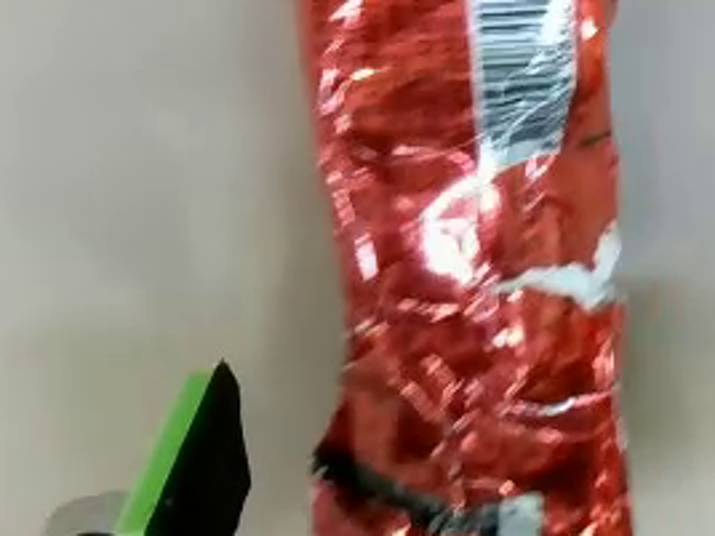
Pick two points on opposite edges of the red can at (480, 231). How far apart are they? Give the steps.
Actual span ≈ 3.9 cm
Edge pixels: (334, 234), (615, 230)
Span in the image = √((615 - 334)² + (234 - 230)²) = 281 px
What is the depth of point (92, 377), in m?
0.167
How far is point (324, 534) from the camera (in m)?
0.149
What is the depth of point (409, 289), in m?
0.130
